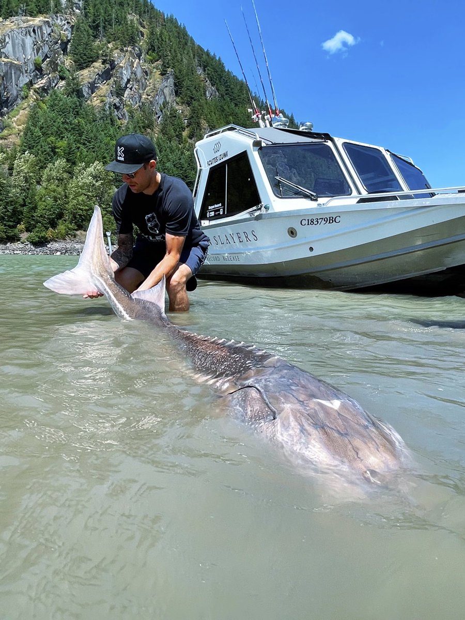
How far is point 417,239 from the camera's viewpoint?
5621 mm

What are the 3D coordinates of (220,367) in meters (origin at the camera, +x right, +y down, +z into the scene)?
(-0.06, 0.29, 2.38)

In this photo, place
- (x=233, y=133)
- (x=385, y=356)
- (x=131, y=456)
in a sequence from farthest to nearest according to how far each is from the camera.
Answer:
(x=233, y=133)
(x=385, y=356)
(x=131, y=456)

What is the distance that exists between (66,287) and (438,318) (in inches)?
140

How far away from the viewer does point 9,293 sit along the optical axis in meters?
6.36

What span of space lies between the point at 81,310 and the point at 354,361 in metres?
3.04

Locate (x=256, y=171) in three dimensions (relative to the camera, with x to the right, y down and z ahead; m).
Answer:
(0.36, -2.08, 7.01)

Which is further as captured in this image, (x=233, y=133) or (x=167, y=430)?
(x=233, y=133)

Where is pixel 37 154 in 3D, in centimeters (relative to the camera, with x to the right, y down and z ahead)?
(-3305, -2631, 7938)

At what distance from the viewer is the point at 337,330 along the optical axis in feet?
12.8

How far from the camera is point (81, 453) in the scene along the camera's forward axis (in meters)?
1.55

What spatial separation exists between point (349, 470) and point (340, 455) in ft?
0.23

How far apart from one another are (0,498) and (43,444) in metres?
0.34

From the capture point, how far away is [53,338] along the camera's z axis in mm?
3357

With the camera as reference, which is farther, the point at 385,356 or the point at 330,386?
the point at 385,356

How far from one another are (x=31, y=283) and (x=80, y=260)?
3.75m

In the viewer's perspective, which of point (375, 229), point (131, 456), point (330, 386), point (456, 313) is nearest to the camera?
point (131, 456)

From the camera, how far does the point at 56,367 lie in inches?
102

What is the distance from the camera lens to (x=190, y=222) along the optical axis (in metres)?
4.96

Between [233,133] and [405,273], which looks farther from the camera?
[233,133]

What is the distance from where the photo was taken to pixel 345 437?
62.4 inches

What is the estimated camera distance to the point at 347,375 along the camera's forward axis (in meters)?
2.60

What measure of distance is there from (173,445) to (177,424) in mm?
178
